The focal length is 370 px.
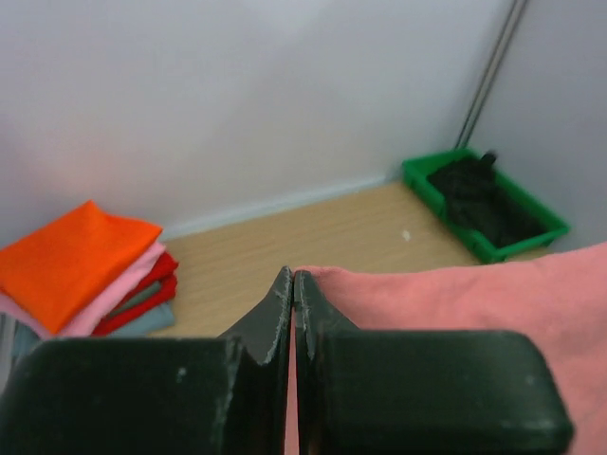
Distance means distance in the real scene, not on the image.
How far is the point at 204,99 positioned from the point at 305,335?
0.705 meters

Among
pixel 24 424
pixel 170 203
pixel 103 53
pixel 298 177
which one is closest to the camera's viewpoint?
pixel 24 424

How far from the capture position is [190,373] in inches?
1.25

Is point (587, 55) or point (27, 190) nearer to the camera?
point (27, 190)

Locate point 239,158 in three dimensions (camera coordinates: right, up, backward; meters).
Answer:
(-0.143, 0.157, -0.823)

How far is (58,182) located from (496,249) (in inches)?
35.17

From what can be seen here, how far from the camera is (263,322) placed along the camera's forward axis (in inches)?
3.46

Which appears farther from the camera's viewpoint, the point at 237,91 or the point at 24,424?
the point at 237,91

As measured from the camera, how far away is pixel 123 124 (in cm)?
67.1

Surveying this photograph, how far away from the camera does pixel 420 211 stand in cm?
96.8

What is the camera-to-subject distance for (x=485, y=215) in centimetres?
94.4

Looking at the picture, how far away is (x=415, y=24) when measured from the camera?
786 millimetres

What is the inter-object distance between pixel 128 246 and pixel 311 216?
0.439 meters

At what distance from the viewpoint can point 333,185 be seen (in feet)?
3.289

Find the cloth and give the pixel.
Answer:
[455, 295]

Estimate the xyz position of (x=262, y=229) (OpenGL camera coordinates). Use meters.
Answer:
(-0.100, -0.001, -0.883)

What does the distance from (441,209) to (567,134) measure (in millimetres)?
320

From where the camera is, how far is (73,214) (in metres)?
0.682
